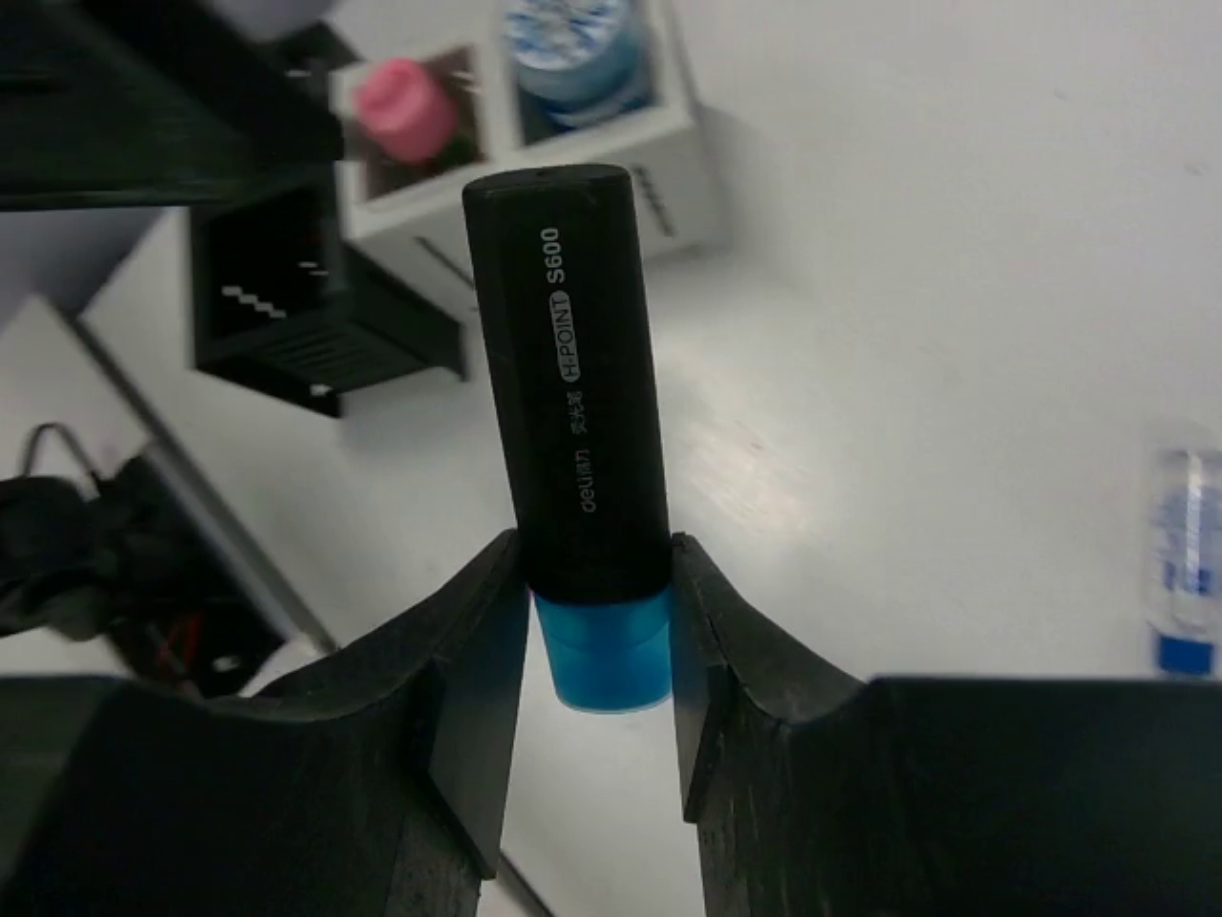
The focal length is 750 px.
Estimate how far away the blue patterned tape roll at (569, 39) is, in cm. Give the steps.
Physical span ≈ 6.4 cm
Opposite edges: (512, 65), (650, 65)
Span in the image = 650 − 512 = 138 px
Distance = focal length × physical span ÷ span in the image = 750 × 6.4 ÷ 138 = 34.8 cm
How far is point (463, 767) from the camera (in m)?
0.097
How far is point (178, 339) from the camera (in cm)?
58.4
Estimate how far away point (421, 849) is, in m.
0.079
